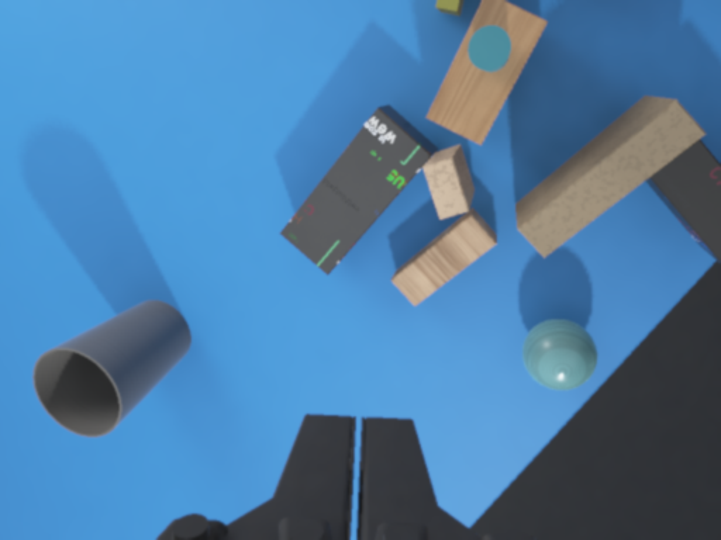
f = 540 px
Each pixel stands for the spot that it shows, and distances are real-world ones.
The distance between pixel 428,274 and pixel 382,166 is 7 centimetres.
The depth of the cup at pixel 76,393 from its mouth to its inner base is 8 centimetres.
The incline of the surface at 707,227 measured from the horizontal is 0 deg.
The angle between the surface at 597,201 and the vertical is 90 deg.
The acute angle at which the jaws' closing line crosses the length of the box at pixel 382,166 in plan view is 53 deg.
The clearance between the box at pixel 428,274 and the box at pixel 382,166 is 3 centimetres.
